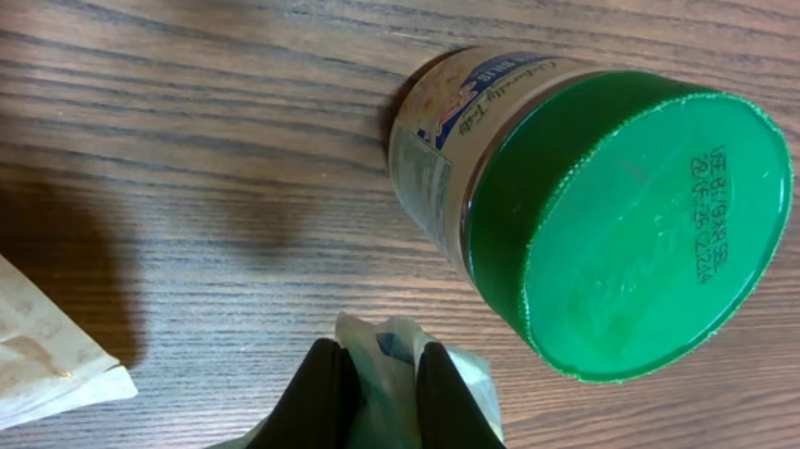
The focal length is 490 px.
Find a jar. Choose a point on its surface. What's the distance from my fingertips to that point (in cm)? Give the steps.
Where the fingertips would meet: pixel (370, 368), depth ≈ 9.5 cm
Jar: pixel (593, 178), depth ≈ 8.7 cm
Forward = object depth − fingertip depth = 8.7 − 9.5 = -0.8 cm
Right of the fingertips ≈ 4.0 cm
Down from the fingertips ≈ -3.7 cm
Total distance = √(forward² + right² + down²) = √((-0.8)² + 4.0² + (-3.7)²) = 5.5 cm
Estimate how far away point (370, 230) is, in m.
0.175
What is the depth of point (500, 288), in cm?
9.9
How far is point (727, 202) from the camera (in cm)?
9.9
